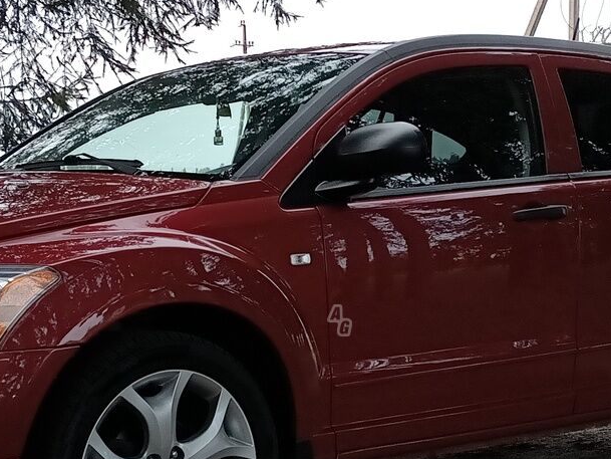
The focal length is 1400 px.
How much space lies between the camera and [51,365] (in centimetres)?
393

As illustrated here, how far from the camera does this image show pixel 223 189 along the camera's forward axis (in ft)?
14.8

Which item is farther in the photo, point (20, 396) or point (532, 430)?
point (532, 430)

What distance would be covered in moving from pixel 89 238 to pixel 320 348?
2.83 feet

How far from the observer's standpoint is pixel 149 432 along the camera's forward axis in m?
4.14

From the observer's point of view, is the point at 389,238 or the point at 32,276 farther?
the point at 389,238

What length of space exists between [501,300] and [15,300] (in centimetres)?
190

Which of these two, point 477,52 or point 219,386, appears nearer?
point 219,386

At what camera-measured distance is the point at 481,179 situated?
5.16 metres

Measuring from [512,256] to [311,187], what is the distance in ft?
2.89

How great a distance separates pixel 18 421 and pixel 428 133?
6.42 ft

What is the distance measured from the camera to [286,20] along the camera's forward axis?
1042cm

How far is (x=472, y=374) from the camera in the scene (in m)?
4.98

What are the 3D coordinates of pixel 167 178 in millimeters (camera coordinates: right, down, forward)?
(-460, -168, 4706)

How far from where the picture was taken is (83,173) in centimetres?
501

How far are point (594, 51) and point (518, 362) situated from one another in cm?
147

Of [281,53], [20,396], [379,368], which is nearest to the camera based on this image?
[20,396]

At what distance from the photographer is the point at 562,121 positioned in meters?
5.52

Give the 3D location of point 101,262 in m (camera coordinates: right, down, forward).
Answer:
(-0.59, 0.10, 4.08)

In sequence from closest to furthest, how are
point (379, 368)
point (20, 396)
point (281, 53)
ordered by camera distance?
point (20, 396)
point (379, 368)
point (281, 53)

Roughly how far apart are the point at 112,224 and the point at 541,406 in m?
1.88

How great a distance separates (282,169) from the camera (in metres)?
4.64

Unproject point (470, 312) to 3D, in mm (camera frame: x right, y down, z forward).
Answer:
(586, 297, 4970)
